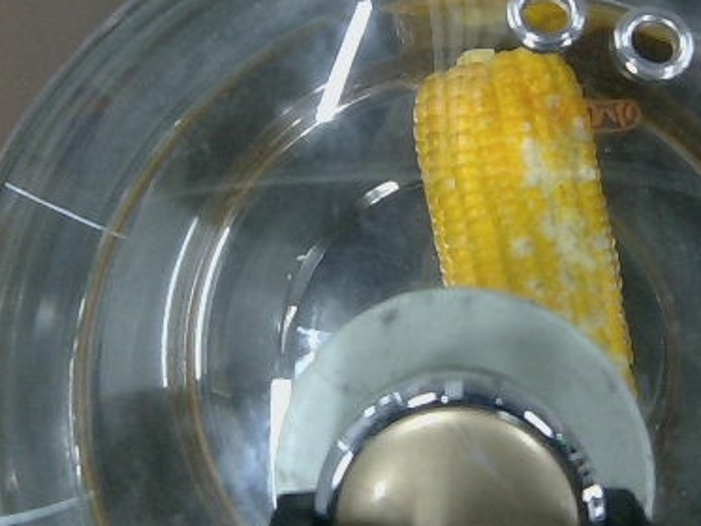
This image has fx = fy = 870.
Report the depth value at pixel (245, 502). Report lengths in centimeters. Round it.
I'd say 27 cm.
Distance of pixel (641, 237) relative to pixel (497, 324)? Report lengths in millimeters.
My estimate is 136 mm.
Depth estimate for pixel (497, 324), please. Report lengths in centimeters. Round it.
That's 16 cm.
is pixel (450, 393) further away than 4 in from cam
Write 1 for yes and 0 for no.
1
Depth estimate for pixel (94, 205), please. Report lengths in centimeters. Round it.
22 cm.
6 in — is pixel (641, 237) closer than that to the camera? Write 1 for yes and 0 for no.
0
